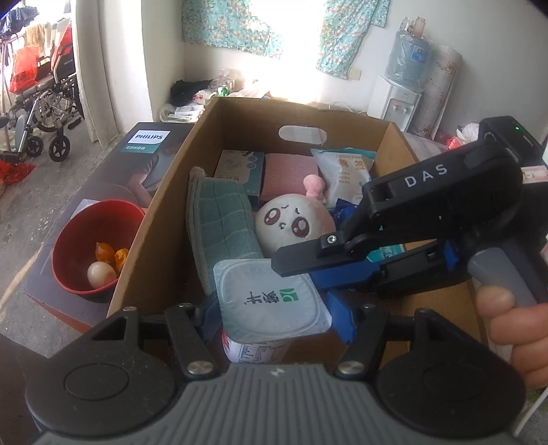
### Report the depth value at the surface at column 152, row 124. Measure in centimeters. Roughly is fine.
It's about 59 cm away.

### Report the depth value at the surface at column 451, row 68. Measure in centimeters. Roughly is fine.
It's about 122 cm away.

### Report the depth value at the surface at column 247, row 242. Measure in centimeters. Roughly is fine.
It's about 25 cm away.

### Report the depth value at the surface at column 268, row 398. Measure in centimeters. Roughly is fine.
It's about 5 cm away.

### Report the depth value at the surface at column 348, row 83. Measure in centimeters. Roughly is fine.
It's about 162 cm away.

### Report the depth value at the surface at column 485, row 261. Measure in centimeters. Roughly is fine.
It's about 11 cm away.

